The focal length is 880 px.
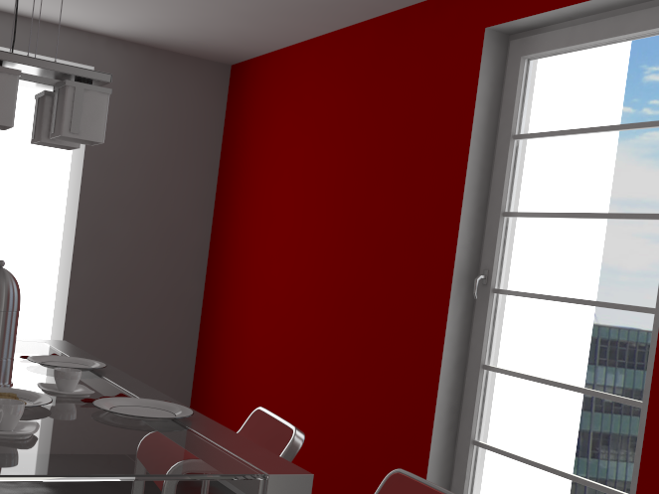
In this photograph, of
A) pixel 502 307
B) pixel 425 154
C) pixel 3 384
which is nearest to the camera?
pixel 3 384

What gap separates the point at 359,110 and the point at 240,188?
1.32 m

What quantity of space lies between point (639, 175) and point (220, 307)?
3.06 metres

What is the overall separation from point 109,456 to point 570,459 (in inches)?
84.9

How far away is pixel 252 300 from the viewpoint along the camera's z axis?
5151mm

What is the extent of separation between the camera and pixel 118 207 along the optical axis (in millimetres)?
5450

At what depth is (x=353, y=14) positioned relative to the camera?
172 inches

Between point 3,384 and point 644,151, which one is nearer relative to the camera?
point 3,384

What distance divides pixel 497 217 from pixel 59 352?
6.07 feet

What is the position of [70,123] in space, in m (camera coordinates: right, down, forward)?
(-0.57, -0.27, 1.91)

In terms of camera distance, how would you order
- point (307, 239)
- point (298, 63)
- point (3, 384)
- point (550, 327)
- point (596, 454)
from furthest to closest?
point (298, 63) > point (307, 239) > point (550, 327) > point (596, 454) > point (3, 384)

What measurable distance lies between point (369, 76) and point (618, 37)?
1.41 m

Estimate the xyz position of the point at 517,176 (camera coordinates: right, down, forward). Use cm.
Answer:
(74, -28, 359)

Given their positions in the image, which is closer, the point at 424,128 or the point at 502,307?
the point at 502,307

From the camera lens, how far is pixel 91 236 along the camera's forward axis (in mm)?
5368

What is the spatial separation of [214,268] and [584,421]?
305cm

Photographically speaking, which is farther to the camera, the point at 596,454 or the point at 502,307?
the point at 502,307

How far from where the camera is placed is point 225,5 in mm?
4450

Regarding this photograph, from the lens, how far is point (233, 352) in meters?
5.30

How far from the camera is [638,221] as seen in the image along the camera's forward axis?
121 inches

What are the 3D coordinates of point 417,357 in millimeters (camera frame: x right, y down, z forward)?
(375, 471, 3774)

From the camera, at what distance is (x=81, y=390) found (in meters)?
1.98

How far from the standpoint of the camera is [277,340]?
15.9 feet
